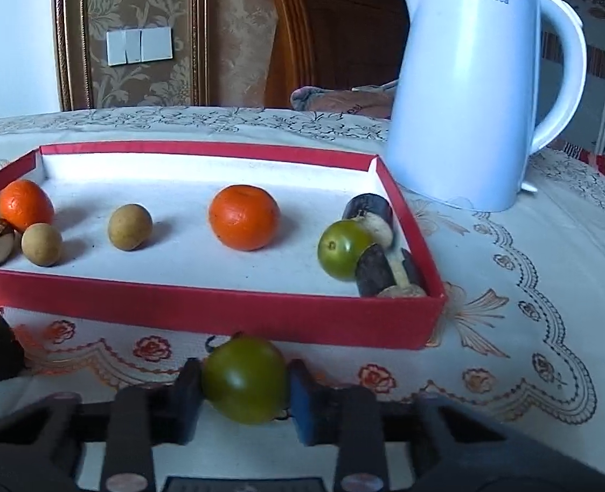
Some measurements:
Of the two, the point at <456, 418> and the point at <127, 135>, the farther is the point at <127, 135>.
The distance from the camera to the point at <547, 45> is 265 centimetres.
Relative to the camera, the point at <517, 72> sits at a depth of 30 centimetres.
